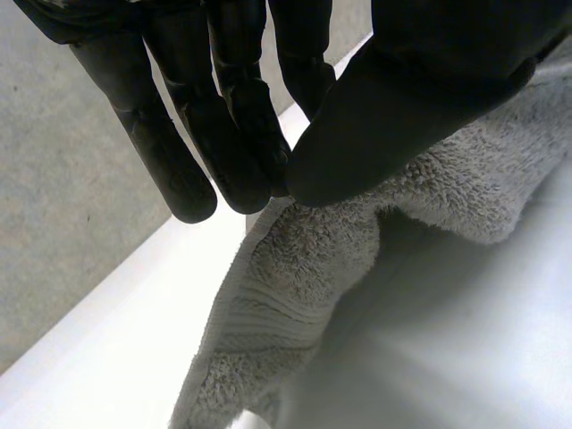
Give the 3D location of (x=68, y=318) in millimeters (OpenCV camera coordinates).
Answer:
(-381, 177, 607)

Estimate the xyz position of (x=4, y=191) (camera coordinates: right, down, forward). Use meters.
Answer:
(-0.452, -0.041, 0.556)

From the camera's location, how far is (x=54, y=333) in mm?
588

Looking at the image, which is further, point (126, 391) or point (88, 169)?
point (88, 169)

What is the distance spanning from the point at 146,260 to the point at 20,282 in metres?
0.212

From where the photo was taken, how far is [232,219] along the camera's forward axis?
20.33 inches

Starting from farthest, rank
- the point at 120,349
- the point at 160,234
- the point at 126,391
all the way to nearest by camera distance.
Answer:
the point at 160,234
the point at 120,349
the point at 126,391

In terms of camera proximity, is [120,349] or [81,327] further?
[81,327]

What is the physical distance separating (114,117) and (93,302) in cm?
32.6

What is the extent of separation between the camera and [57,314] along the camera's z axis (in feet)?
2.029

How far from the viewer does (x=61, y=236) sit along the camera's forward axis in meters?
0.606

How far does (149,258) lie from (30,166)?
0.798ft

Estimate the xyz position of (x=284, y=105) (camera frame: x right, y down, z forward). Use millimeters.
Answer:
(-5, -254, 797)

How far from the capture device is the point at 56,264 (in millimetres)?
609

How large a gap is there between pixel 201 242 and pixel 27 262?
0.322 m

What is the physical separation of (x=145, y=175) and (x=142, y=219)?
84 mm

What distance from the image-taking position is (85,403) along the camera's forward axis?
375 millimetres

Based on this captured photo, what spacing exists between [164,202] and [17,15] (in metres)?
0.363

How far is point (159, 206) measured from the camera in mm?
686

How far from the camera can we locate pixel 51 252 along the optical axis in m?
0.602

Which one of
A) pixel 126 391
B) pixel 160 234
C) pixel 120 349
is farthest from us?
pixel 160 234

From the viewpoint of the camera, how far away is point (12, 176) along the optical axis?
1.835 ft
